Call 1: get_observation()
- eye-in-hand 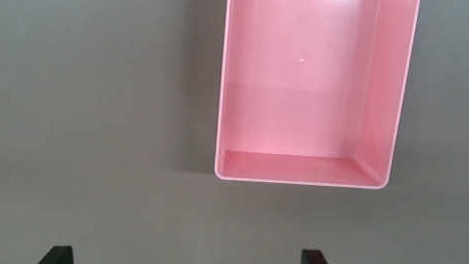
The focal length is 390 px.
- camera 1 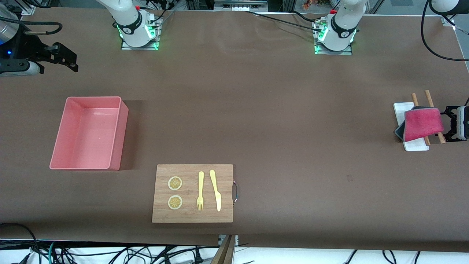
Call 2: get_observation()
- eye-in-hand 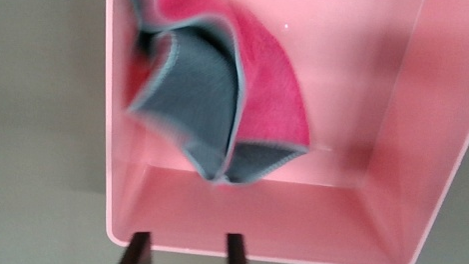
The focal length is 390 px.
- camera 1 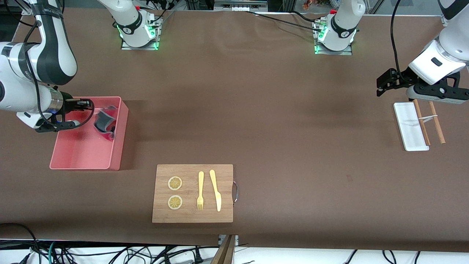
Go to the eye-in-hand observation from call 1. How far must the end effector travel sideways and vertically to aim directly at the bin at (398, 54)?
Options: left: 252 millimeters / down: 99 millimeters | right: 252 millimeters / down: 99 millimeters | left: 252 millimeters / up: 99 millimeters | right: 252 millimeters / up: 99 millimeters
right: 252 millimeters / up: 99 millimeters
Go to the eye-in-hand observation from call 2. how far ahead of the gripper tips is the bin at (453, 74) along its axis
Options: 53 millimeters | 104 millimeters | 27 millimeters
104 millimeters
